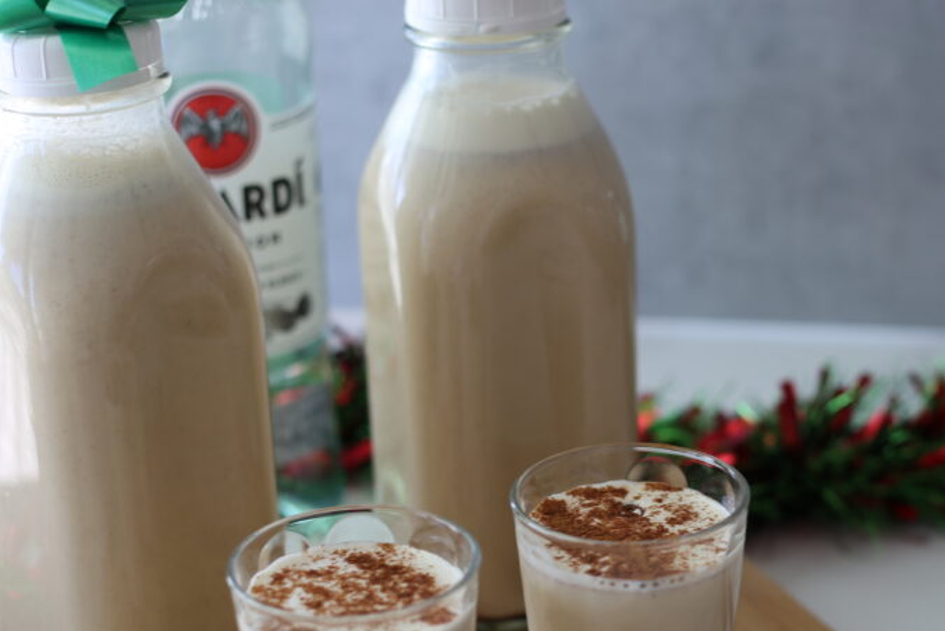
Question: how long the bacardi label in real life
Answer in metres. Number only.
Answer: 0.090

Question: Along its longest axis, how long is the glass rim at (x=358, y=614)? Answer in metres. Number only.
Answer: 0.067

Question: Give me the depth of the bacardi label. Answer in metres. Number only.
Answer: 0.812

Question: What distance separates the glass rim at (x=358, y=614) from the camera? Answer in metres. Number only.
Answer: 0.641

